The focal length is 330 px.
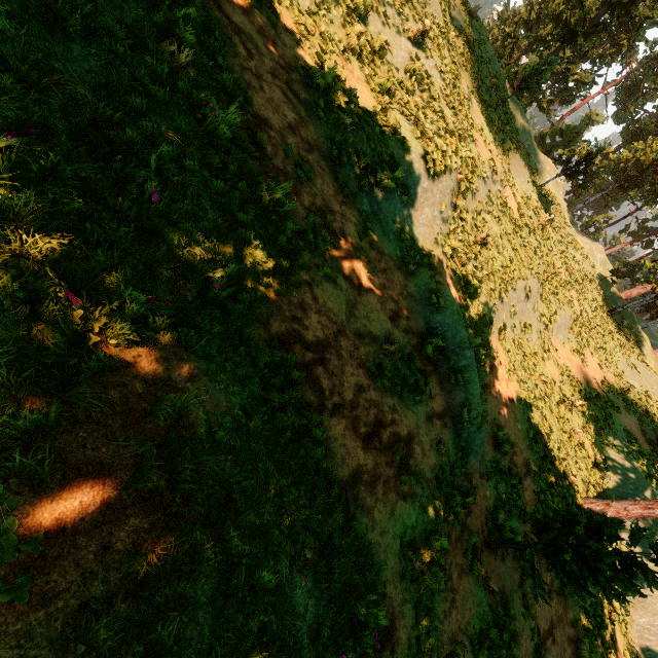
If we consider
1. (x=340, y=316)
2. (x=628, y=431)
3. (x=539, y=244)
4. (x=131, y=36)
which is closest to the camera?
(x=131, y=36)

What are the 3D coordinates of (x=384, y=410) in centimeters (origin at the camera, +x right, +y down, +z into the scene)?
(107, 158, 638)

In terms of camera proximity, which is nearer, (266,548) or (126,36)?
(266,548)

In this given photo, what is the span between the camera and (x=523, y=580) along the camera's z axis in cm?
866

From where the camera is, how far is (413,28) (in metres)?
11.9

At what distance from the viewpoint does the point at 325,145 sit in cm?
762

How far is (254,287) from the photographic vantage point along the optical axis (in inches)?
177

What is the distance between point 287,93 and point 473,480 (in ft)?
34.0

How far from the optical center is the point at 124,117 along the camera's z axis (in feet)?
11.3

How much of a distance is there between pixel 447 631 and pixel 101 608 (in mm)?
6590

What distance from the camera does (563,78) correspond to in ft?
142

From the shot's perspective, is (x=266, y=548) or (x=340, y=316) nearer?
(x=266, y=548)

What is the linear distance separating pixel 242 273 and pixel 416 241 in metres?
6.79

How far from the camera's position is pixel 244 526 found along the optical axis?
300cm

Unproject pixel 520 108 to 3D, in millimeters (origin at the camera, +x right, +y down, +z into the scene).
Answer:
(18686, -21492, 32062)

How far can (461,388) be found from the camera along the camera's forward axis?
9.09m

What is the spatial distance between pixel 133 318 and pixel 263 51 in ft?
22.7

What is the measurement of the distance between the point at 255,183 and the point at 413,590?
7.16 meters

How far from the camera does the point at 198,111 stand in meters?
4.38

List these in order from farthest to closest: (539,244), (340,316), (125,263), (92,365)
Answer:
(539,244), (340,316), (125,263), (92,365)

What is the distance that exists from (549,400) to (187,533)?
15737mm

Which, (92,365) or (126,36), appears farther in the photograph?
(126,36)

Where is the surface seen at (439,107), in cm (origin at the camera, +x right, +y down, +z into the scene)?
(395, -792, 1176)
